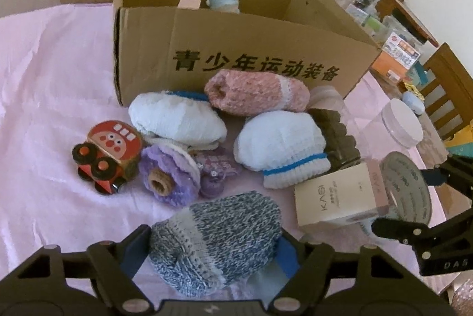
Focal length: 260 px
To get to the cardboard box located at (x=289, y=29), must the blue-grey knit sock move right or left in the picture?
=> right
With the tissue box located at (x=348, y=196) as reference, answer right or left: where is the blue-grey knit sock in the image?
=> left
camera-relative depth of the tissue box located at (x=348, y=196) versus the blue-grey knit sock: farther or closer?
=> farther
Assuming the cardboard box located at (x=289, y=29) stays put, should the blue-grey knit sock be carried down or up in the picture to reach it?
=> up
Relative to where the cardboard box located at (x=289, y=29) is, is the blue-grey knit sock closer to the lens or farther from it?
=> closer
